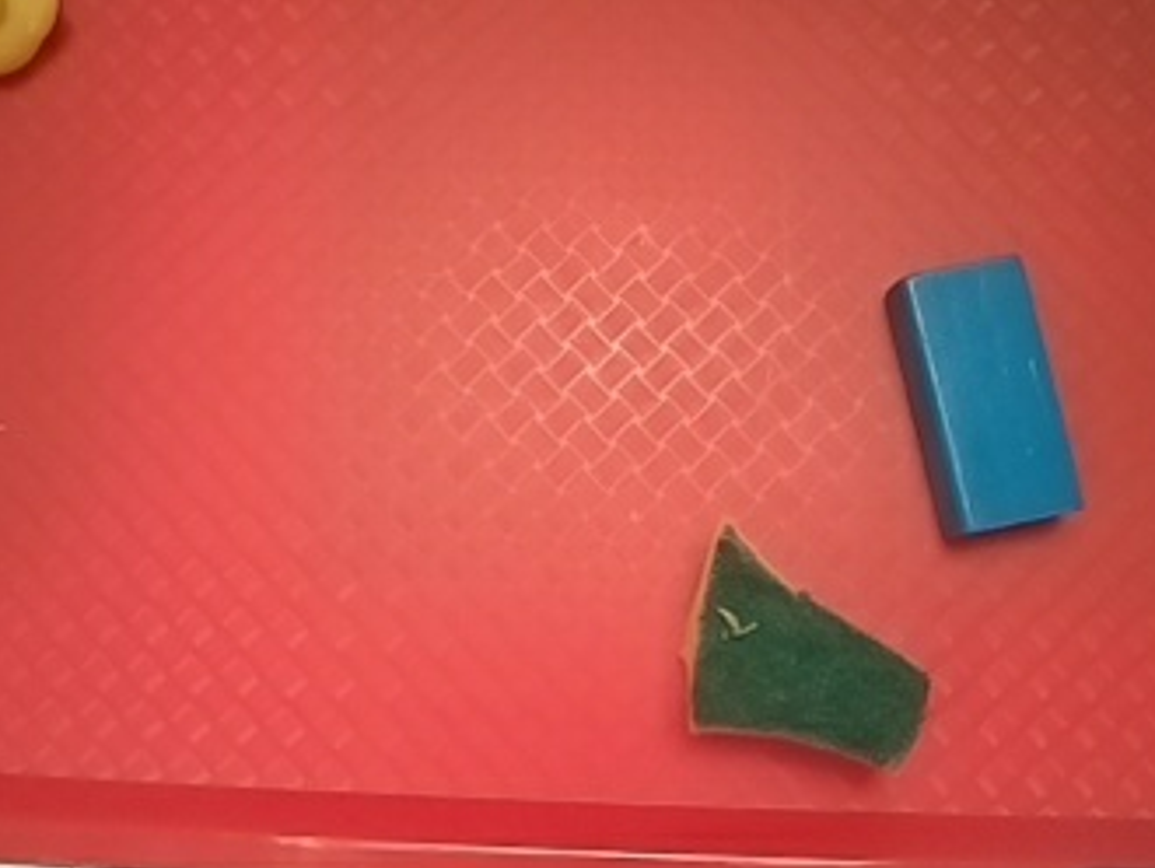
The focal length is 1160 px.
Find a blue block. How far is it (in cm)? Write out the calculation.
Location: (985, 390)
Endpoints: (953, 266), (1017, 531)
Span in the image = sqrt((1017 - 953)^2 + (531 - 266)^2) = 273 px
True span ≈ 6.3 cm
Distance from the camera = focal length * true span / span in the image = 1160 * 6.3 / 273 = 26.8 cm
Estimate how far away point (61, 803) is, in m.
0.28
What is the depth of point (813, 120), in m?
0.28
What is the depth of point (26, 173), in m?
0.29
